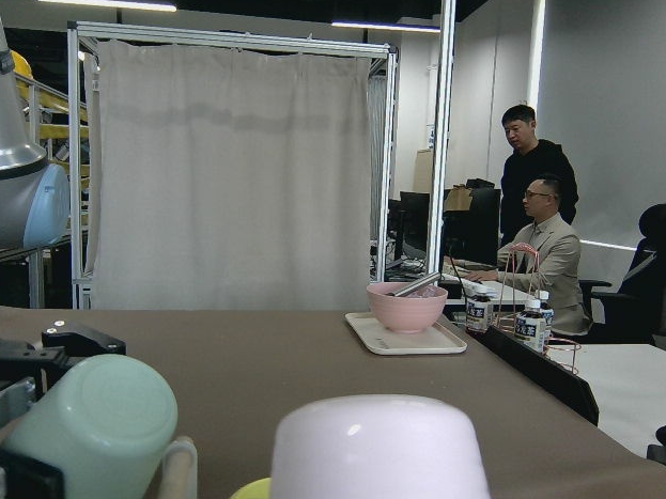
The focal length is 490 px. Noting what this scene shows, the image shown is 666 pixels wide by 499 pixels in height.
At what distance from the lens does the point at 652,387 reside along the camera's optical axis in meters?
1.149

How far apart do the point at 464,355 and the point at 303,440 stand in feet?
3.189

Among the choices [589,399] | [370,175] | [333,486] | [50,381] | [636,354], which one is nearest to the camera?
[333,486]

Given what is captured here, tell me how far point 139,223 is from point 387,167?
3.232ft

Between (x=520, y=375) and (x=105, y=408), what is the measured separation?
0.825 meters

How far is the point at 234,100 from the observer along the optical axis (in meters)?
1.873

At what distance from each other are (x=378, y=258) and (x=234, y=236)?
1.930ft

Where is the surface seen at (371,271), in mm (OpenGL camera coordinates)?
(160, -93, -2054)

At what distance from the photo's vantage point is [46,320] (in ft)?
3.877

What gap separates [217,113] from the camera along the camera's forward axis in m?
1.862

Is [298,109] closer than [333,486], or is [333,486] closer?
[333,486]

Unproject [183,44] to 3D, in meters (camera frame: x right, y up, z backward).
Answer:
(-0.554, 0.760, -1.829)

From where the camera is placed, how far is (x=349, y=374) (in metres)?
0.905

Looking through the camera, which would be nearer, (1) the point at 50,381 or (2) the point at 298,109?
(1) the point at 50,381

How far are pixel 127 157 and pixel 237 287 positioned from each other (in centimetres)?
63.3

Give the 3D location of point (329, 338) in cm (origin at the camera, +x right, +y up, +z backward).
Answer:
(-0.7, -20.1, -111.8)

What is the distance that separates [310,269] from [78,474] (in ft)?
5.588

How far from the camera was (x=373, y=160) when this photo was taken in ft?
6.657

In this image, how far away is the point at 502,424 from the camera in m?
0.726

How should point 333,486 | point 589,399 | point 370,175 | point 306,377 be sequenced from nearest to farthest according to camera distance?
point 333,486, point 589,399, point 306,377, point 370,175

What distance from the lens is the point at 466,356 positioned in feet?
3.359

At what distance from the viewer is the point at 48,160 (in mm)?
686

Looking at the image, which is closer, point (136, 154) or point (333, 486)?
point (333, 486)
